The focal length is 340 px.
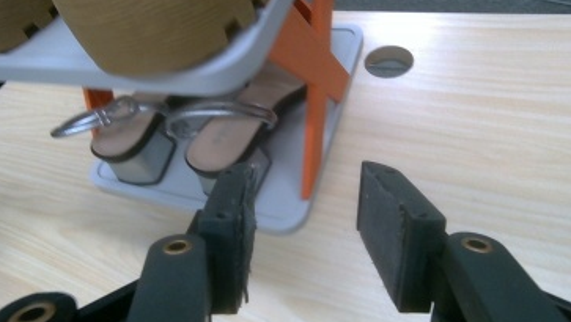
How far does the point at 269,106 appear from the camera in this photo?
309mm

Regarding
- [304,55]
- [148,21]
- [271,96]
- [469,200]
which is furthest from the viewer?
[271,96]

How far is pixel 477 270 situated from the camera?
0.061 m

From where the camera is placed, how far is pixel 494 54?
33.1 centimetres

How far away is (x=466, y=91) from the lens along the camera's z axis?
31.6cm

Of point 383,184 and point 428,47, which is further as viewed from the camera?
point 428,47

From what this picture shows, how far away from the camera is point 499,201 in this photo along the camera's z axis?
0.257m

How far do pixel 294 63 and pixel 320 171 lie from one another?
0.114 meters

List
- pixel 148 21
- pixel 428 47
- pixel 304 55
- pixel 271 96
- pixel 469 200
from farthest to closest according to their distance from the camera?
1. pixel 428 47
2. pixel 271 96
3. pixel 469 200
4. pixel 304 55
5. pixel 148 21

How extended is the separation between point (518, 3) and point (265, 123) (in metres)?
1.308

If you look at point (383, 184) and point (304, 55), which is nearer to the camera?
point (383, 184)

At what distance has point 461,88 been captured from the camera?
1.047 ft

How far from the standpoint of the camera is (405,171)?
289mm

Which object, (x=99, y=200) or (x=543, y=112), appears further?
(x=99, y=200)

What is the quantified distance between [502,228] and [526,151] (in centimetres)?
7.0

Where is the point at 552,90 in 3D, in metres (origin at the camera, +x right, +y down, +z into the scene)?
(0.227, -0.060, 0.295)

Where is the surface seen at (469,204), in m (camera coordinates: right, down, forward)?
(0.139, 0.033, 0.260)

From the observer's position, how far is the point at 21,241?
33.9cm

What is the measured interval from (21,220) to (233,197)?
1.265 ft

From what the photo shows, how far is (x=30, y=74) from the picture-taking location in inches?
7.48

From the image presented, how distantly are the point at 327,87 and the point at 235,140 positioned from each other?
0.084 metres

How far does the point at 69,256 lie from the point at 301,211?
226 millimetres

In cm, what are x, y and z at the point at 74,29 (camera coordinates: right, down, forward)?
(-8.3, -5.2, 13.2)
